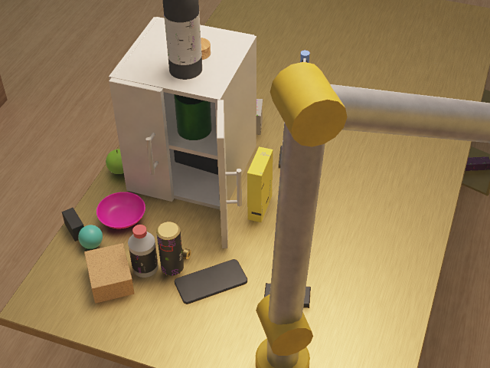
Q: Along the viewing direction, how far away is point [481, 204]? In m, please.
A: 3.21m
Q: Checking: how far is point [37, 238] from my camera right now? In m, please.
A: 3.10m
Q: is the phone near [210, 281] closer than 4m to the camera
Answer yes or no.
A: Yes
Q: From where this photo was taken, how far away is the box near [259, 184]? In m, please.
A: 1.84m
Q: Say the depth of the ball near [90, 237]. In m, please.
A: 1.84m
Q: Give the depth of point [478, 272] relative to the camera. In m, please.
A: 2.96m
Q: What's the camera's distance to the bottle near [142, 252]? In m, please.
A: 1.76m
